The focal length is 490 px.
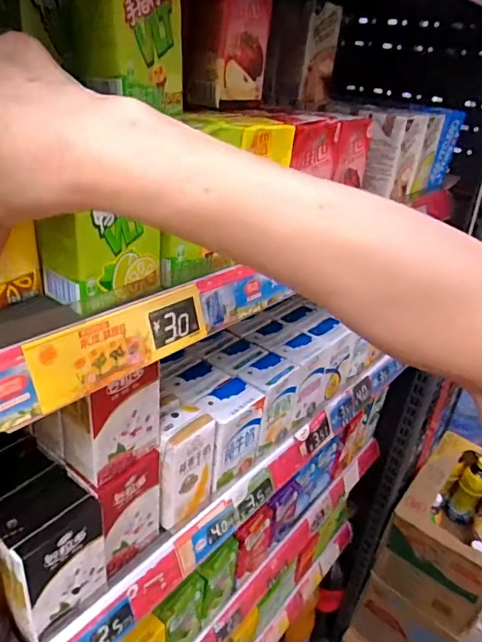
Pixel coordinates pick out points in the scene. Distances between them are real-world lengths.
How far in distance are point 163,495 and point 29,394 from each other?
21.4cm

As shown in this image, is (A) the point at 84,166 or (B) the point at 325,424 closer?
(A) the point at 84,166

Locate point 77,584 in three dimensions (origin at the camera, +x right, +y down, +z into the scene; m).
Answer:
(-0.124, 0.200, 0.368)

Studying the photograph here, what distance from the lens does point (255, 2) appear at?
1.331 feet

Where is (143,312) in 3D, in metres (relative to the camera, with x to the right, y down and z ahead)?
(-0.062, -0.005, 0.310)

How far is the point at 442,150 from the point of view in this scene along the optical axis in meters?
0.64

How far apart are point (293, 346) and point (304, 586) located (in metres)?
0.63

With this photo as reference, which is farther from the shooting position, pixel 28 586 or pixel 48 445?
pixel 48 445

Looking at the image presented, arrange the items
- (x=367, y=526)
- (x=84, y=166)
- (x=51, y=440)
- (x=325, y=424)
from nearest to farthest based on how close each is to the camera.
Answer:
(x=84, y=166) → (x=51, y=440) → (x=325, y=424) → (x=367, y=526)

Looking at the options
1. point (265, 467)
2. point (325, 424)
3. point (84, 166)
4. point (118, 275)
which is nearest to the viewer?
point (84, 166)

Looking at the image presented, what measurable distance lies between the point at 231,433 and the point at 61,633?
0.676 feet

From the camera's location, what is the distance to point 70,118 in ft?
0.64

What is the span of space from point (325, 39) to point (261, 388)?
41.9 centimetres

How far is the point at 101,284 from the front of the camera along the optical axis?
299mm

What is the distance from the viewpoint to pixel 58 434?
0.38 meters

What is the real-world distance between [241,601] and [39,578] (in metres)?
0.42

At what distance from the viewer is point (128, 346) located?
0.30 meters

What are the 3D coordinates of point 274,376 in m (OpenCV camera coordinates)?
(0.035, 0.059, 0.510)

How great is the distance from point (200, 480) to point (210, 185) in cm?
32.9

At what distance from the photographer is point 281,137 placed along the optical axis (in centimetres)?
37.2

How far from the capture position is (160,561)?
435mm

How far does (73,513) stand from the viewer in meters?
0.34
